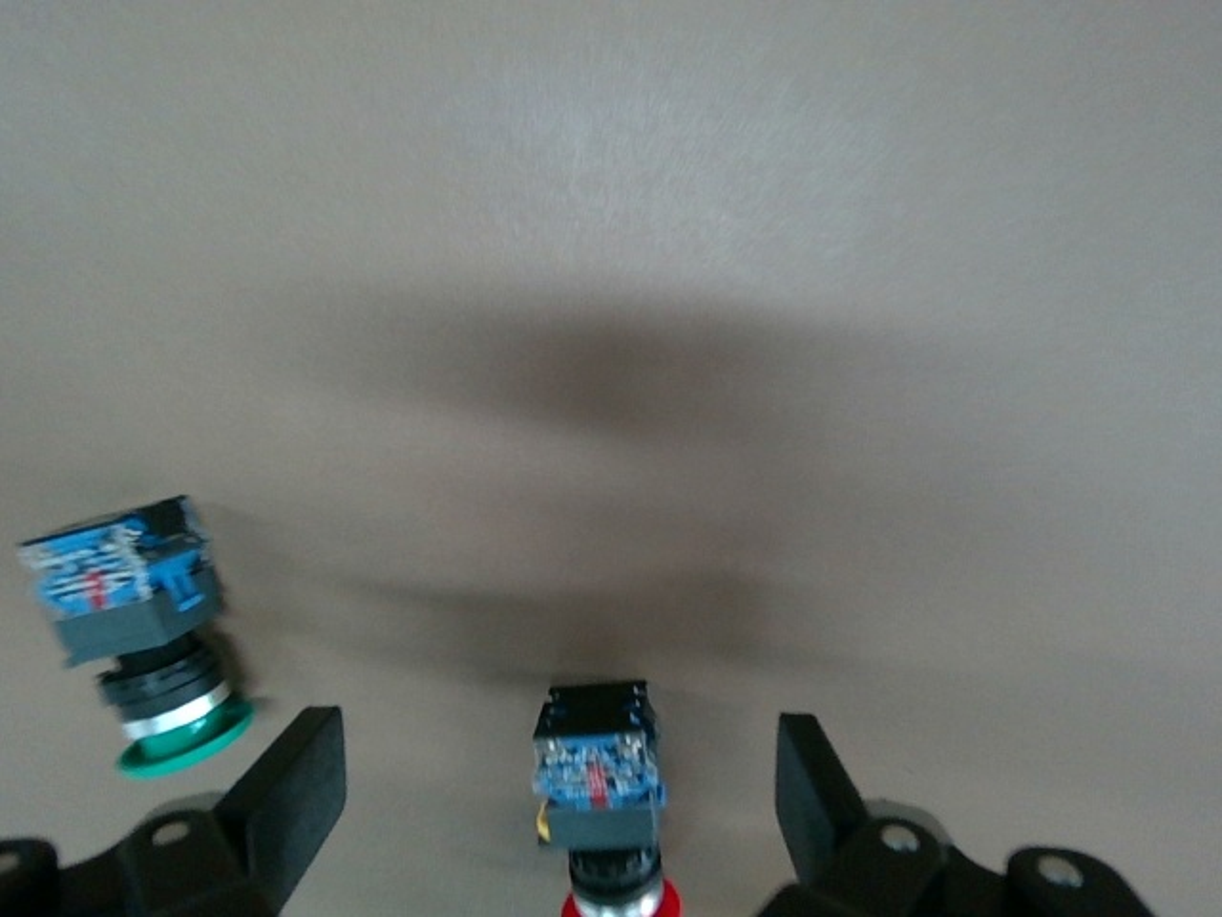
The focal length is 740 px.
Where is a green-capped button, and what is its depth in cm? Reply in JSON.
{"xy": [144, 631], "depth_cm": 21.1}
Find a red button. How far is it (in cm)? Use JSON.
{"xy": [602, 784], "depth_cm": 21.5}
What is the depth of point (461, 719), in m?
0.24
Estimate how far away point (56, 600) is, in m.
0.21
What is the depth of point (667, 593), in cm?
22.8
